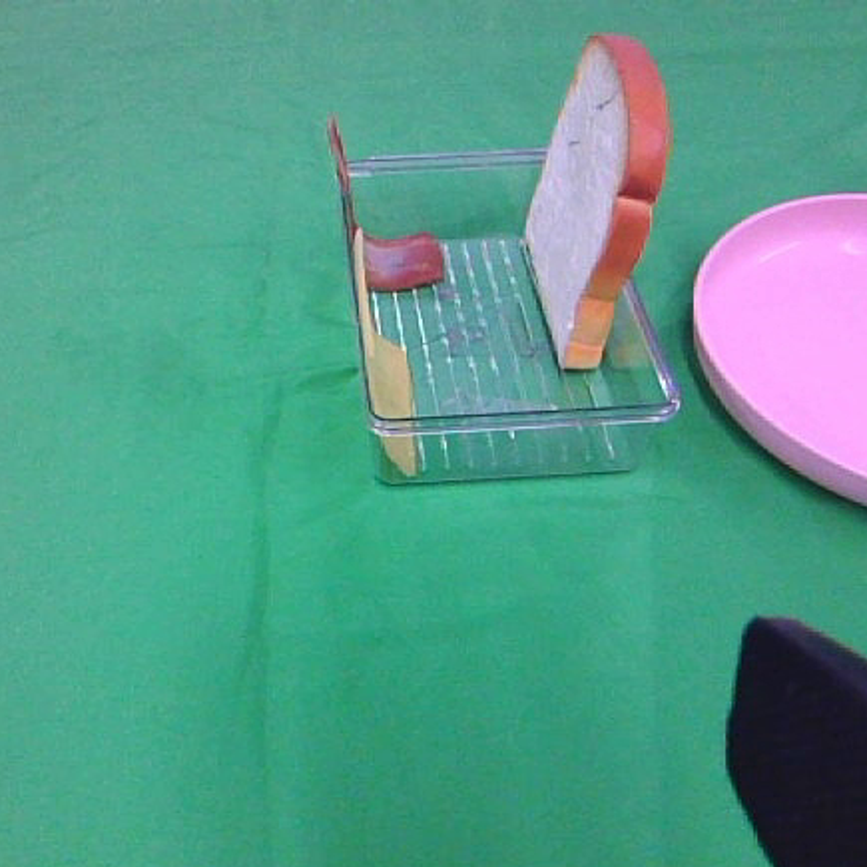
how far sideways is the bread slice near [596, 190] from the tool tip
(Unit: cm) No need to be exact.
right 12 cm
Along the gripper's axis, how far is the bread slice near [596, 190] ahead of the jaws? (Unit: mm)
approx. 344 mm
